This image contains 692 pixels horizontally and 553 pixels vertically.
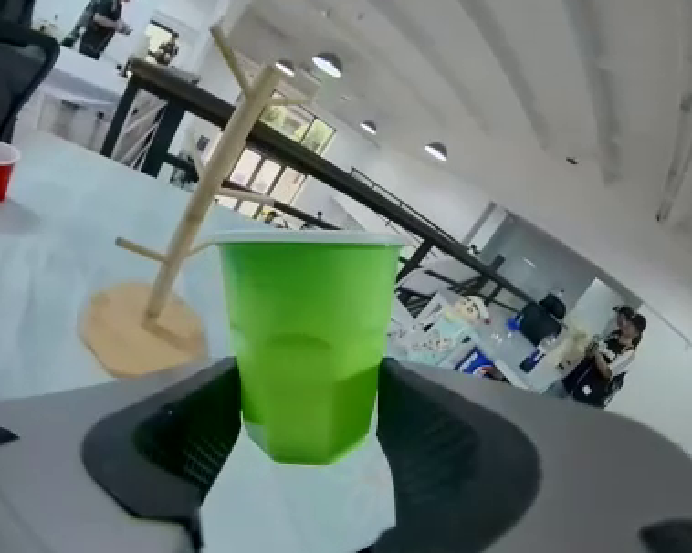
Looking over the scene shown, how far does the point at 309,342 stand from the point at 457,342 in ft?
2.043

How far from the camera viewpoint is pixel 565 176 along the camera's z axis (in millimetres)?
4679

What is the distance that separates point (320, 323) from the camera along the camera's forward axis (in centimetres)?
9.3

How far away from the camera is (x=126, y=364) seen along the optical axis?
0.257m

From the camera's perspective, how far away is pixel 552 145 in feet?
15.447

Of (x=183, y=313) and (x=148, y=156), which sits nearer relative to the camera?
(x=183, y=313)

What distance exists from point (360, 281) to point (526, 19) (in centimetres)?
445.6

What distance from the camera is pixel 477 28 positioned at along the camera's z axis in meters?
2.871

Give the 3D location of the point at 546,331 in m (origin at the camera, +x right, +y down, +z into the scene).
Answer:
(2.239, 0.677, 2.830)

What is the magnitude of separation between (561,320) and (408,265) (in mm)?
2684

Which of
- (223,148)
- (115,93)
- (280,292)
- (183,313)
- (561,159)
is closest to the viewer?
(280,292)

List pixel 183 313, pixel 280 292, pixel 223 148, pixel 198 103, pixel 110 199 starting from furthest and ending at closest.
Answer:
1. pixel 198 103
2. pixel 110 199
3. pixel 183 313
4. pixel 223 148
5. pixel 280 292

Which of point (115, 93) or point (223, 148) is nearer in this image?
point (223, 148)

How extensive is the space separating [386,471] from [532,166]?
21.997ft

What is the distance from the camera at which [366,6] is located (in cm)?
330.6

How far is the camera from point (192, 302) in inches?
16.21

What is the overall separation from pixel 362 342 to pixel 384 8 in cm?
537.0

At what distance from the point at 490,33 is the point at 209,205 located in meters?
4.819

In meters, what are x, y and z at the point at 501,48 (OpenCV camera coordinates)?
(2.465, -3.257, 3.033)

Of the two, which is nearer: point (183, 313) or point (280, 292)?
point (280, 292)

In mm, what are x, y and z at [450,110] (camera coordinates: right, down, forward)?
(2622, -3882, 5757)

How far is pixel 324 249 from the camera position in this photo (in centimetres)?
8.7

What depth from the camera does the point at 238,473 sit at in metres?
0.263
